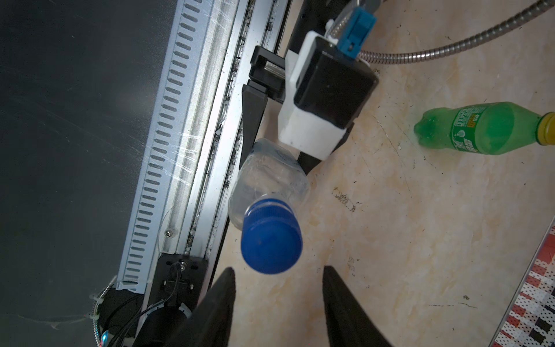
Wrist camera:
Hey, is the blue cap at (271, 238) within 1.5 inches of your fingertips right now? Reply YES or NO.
YES
